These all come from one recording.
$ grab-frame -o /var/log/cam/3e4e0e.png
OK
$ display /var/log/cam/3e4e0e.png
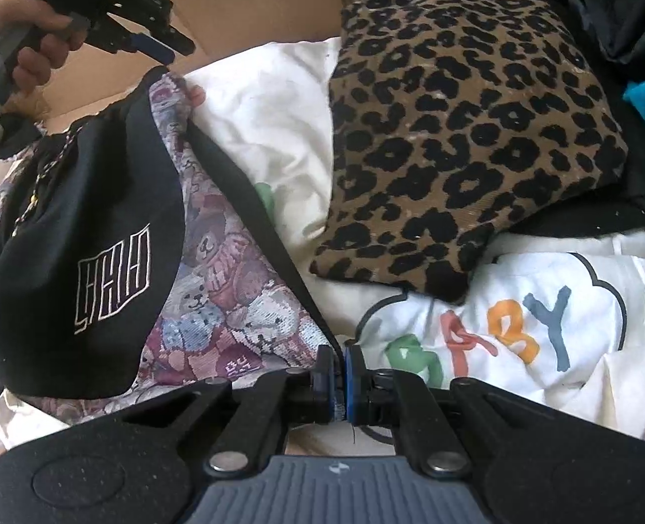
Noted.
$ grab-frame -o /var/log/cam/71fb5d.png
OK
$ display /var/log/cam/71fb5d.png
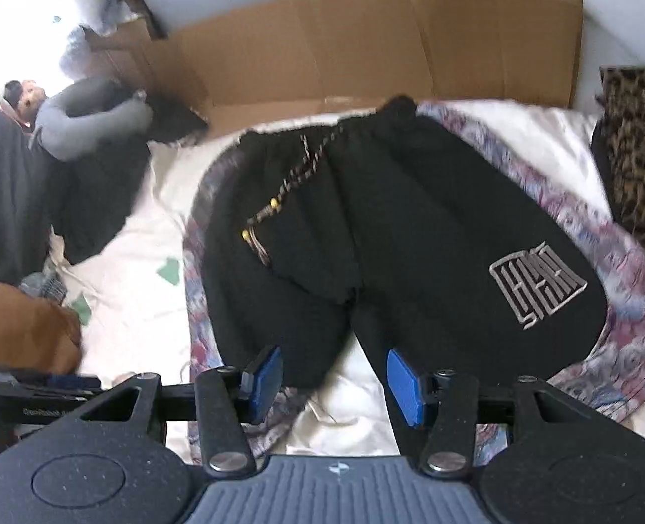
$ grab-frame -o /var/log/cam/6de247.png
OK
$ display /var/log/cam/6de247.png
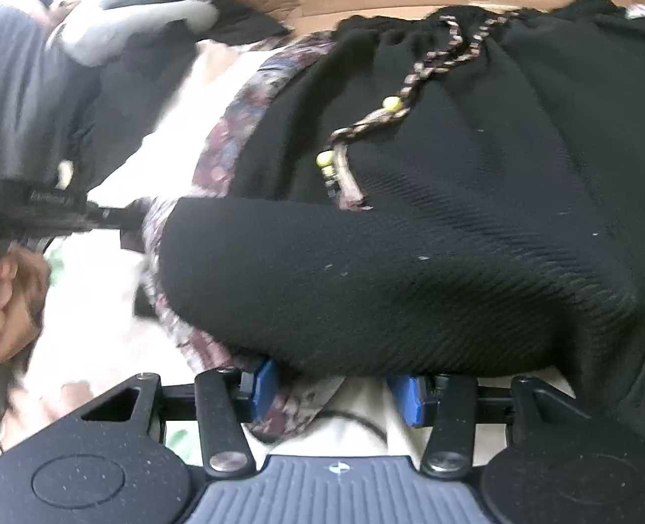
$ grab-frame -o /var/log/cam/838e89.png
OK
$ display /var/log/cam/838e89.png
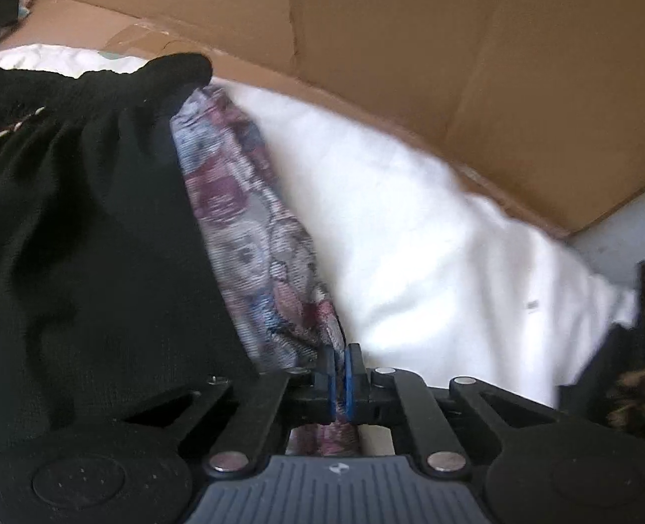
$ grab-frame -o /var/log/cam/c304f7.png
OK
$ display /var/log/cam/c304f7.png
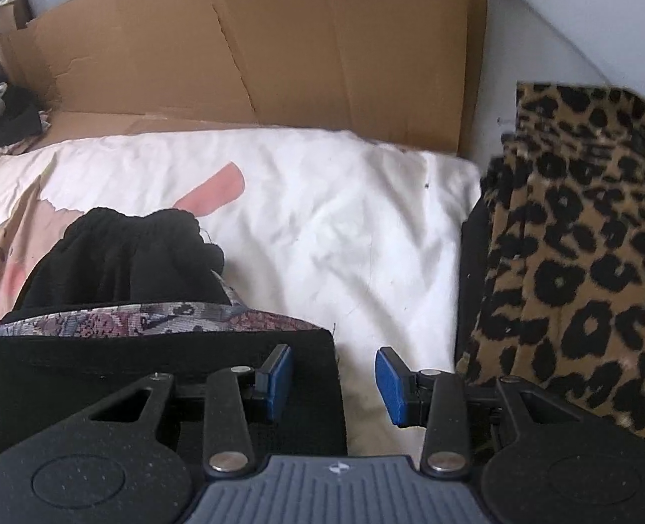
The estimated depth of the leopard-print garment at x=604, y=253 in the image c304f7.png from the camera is 13.7 cm.
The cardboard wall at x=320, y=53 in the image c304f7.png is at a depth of 29.2 cm.
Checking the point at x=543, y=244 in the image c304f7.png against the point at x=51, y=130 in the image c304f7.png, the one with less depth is the point at x=543, y=244 in the image c304f7.png.
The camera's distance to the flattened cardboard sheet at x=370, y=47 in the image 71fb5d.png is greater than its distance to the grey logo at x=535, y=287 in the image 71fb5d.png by 19.4 cm.
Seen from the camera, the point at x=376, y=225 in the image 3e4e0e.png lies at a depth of 23.1 cm.
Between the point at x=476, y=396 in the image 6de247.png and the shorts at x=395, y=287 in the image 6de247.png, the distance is 3.6 cm.
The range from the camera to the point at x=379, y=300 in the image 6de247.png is 10.1 cm.
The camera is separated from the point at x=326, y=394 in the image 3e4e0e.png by 9.2 cm.
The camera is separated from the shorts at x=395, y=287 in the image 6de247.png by 9.9 cm.
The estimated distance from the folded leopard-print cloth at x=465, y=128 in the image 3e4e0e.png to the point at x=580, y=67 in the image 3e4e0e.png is 11.7 cm.
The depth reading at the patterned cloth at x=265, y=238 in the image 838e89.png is 15.8 cm.
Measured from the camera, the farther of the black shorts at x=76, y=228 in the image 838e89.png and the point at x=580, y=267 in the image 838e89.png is the point at x=580, y=267 in the image 838e89.png.
